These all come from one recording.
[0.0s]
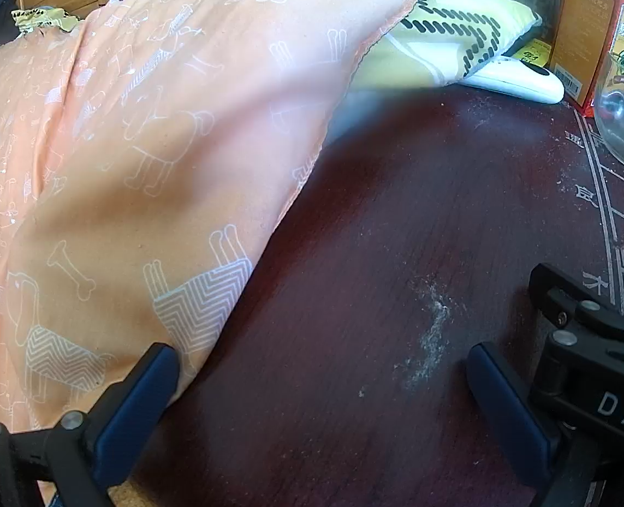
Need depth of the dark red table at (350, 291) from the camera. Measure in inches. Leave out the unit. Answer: 5.6
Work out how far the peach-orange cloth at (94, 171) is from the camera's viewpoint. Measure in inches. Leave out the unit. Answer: 4.7
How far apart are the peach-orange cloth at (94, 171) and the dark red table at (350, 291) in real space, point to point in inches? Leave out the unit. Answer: 4.9
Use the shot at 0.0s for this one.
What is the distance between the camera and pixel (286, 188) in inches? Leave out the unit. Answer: 5.1
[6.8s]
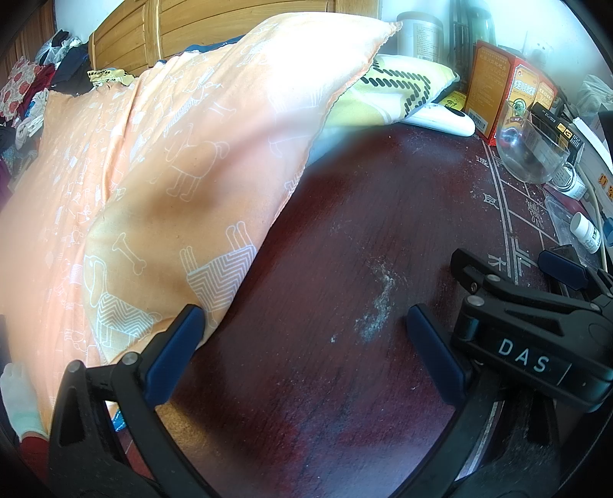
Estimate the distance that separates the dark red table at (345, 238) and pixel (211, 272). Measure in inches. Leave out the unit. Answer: 3.6
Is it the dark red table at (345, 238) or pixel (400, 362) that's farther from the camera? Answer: dark red table at (345, 238)
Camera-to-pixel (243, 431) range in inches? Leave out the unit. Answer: 3.9
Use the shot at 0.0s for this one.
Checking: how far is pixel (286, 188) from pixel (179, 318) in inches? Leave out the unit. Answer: 2.5
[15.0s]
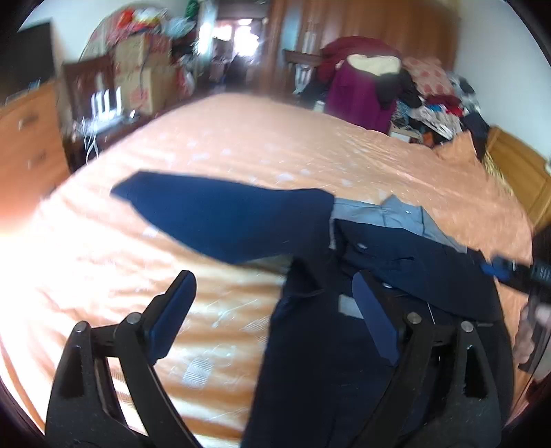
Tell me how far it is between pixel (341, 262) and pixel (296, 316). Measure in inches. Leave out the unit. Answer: 4.6
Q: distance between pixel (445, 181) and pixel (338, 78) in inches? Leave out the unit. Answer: 40.2
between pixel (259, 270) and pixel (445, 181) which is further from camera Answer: pixel (445, 181)
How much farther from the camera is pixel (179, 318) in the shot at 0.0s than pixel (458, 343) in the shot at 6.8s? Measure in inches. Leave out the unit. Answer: 1.7
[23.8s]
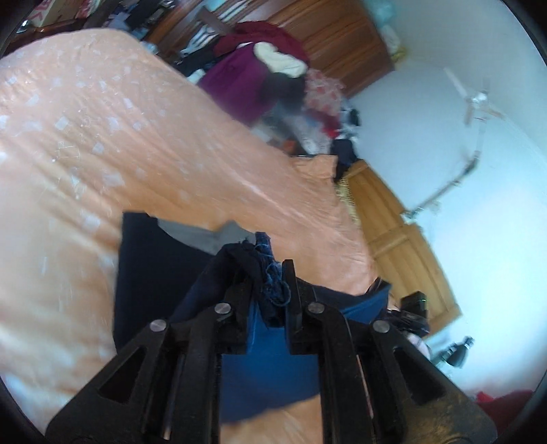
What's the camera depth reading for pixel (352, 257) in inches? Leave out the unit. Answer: 35.0
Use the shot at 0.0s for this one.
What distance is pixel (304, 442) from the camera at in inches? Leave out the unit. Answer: 4.2
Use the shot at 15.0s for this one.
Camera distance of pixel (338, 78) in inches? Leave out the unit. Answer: 45.3
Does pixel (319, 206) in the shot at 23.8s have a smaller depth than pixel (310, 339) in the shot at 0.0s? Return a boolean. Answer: False
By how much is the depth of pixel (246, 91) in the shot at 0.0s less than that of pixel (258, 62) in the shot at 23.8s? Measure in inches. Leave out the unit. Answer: 35.5
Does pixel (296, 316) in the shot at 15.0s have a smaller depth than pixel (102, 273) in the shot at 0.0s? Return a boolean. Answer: False
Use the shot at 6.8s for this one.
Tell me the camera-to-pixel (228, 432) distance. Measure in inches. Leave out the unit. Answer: 3.9
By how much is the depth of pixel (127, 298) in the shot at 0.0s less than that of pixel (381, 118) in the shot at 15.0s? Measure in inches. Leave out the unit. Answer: 42.9
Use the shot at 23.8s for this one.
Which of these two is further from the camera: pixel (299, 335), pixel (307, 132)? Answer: pixel (307, 132)
